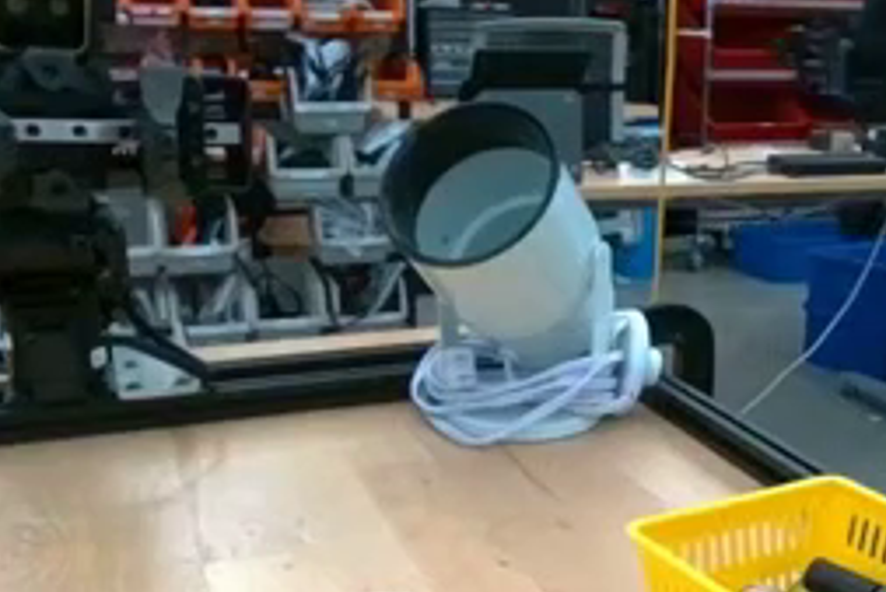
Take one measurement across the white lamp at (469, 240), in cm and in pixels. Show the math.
Actual span ≈ 20.0 cm
Edge pixels: (414, 130), (566, 434)
Span in pixels = √((566 − 414)² + (434 − 130)²) = 340 px
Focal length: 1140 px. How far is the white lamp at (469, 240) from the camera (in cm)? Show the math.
Distance from the camera = focal length × actual span ÷ span in pixels = 1140 × 20.0 ÷ 340 = 67.1 cm
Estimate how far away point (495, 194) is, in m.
0.686
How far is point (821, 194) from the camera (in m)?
2.443
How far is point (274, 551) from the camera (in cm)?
54.1
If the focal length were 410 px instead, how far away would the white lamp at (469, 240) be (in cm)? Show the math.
Distance from the camera = focal length × actual span ÷ span in pixels = 410 × 20.0 ÷ 340 = 24.1 cm
